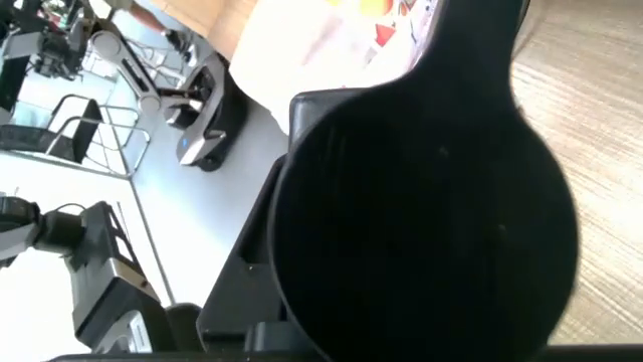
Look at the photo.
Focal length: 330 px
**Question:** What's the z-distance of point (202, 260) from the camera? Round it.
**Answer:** Looks like 192cm.

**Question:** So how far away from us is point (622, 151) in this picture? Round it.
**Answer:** That's 27cm.

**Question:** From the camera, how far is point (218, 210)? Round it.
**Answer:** The camera is 189cm from point (218, 210).

